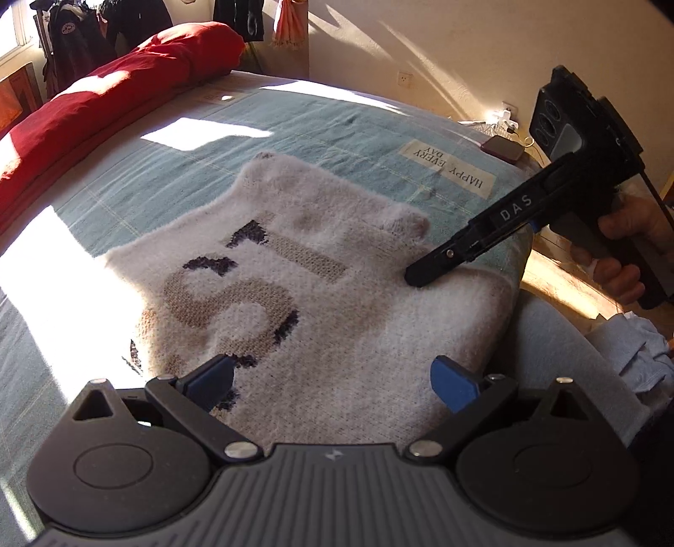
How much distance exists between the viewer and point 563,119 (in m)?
0.154

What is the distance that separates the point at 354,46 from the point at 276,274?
5.867ft

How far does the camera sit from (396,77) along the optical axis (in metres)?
1.410

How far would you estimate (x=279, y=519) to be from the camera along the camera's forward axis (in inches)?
1.59

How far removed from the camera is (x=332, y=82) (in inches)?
64.61

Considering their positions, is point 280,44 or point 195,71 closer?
point 195,71

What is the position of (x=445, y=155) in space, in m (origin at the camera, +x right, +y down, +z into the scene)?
(0.189, -0.220, 0.477)

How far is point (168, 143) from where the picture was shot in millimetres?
506

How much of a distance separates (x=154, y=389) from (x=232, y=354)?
10.1cm

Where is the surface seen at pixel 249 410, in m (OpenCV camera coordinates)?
(-0.049, 0.073, 0.168)

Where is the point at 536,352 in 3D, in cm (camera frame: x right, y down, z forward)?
(22.4, 7.5, 28.9)

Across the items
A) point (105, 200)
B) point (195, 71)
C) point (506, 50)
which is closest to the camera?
point (105, 200)

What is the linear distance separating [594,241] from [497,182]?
0.332 meters

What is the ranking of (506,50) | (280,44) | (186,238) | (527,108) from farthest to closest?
1. (280,44)
2. (527,108)
3. (506,50)
4. (186,238)

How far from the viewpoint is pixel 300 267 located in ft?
0.746

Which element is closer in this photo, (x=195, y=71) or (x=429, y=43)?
(x=195, y=71)

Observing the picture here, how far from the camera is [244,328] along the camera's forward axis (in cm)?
19.5

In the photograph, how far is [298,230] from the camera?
0.826 feet

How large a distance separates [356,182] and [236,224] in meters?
0.208

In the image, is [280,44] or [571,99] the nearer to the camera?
[571,99]

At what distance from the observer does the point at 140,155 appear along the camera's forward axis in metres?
0.486

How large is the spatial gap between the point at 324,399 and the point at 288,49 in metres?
2.200

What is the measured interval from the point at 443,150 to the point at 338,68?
151.3cm
